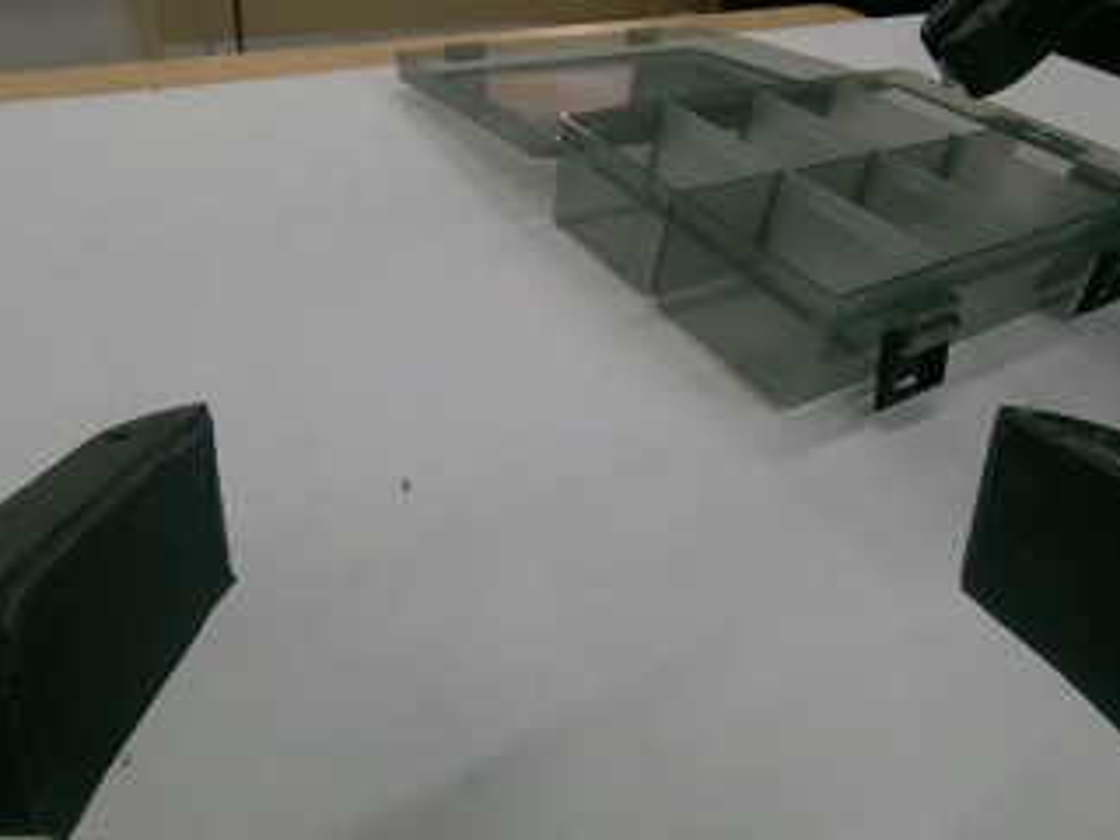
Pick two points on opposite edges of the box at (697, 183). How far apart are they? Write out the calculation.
True span ≈ 30.0 cm
Endpoints: (399, 72), (1034, 310)
Apparent span = sqrt((1034 - 399)^2 + (310 - 72)^2) = 678 px
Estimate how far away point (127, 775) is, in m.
0.136
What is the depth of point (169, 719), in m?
0.144
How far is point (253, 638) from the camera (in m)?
0.157
